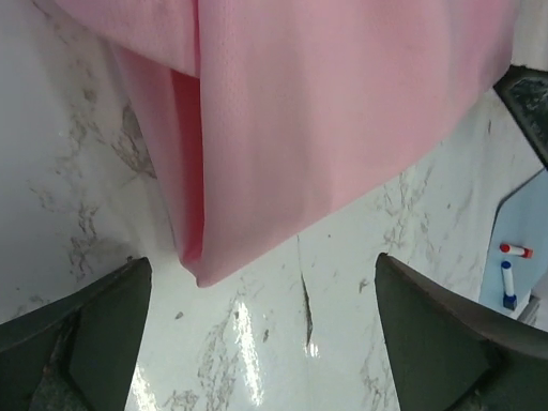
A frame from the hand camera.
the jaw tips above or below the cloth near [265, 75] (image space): below
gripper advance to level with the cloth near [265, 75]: 3 centimetres
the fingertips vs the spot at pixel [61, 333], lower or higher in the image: higher
